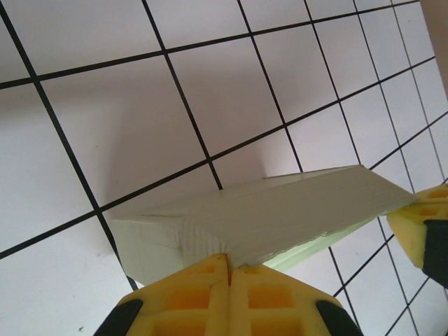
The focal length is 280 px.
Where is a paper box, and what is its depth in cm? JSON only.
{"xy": [254, 234], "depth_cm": 9.7}
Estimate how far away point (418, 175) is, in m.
0.425
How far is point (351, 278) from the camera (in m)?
0.329
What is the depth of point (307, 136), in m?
0.312
